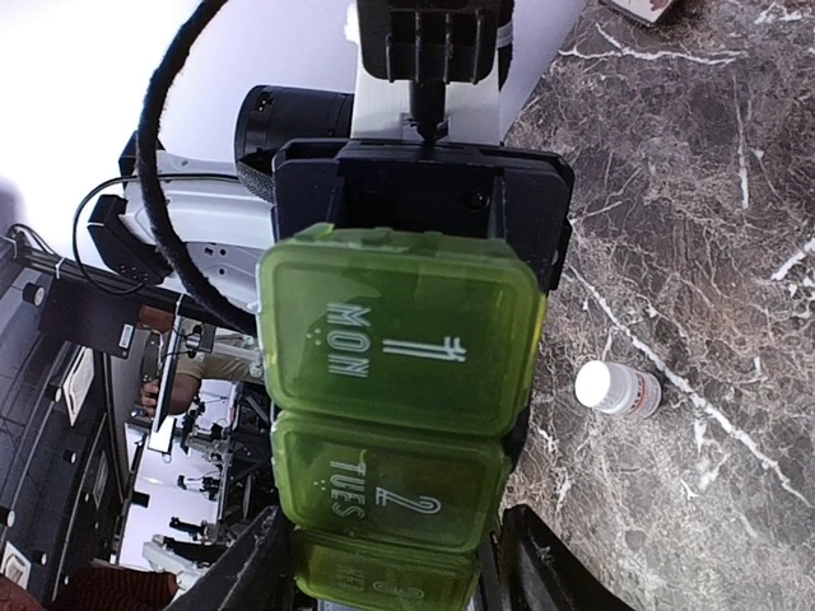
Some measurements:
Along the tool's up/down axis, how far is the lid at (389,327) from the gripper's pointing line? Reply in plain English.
Shift 5.8 cm up to line up.
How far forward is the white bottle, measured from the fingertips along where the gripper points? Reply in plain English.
Looks like 12.7 cm.
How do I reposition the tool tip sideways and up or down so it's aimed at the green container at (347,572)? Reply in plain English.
Slide 1.1 cm to the left and 0.0 cm down.
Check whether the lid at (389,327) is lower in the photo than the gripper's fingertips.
No.
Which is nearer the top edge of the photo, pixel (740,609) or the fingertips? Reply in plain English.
The fingertips are nearer the top of the photo than pixel (740,609).
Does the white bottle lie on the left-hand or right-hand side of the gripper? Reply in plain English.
That's right.
